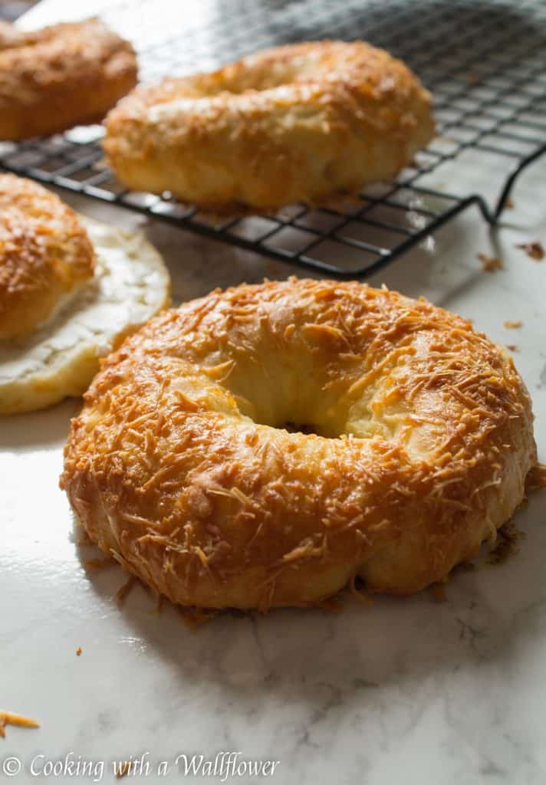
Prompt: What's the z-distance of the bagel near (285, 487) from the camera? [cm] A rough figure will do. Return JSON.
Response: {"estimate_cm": 29}

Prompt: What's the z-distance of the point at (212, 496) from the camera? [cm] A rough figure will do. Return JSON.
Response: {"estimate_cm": 29}

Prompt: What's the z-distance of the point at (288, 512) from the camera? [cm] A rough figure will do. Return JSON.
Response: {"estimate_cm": 28}

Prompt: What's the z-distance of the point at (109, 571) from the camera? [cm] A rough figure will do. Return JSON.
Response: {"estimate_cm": 31}

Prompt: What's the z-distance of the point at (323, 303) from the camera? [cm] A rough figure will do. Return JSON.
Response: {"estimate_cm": 34}

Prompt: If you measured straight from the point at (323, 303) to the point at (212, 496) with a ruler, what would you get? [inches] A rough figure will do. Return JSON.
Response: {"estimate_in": 3}

